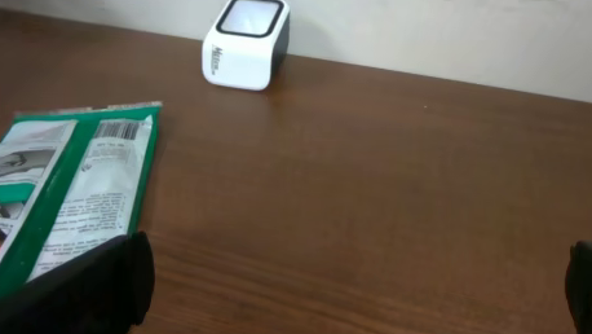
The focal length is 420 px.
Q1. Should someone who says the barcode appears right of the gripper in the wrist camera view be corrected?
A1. Yes

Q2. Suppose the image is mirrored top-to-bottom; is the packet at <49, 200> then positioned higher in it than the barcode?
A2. Yes

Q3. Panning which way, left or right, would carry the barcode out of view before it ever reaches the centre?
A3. Right

